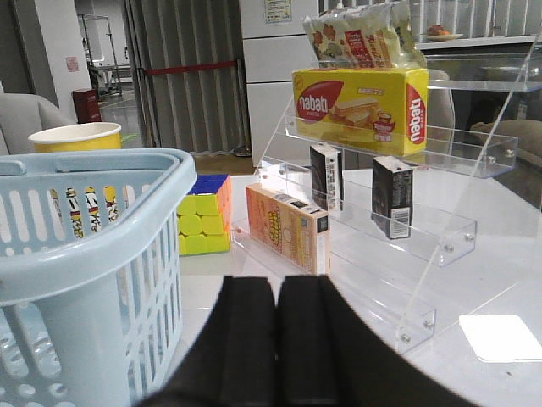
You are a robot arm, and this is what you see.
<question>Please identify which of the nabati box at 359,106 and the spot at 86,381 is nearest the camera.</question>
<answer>the spot at 86,381</answer>
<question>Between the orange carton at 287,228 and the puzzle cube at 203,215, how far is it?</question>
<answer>0.122 m</answer>
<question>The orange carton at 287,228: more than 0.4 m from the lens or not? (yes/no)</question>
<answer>yes</answer>
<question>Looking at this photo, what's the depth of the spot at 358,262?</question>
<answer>0.539 m</answer>
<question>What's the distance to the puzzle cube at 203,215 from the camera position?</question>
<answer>0.568 m</answer>
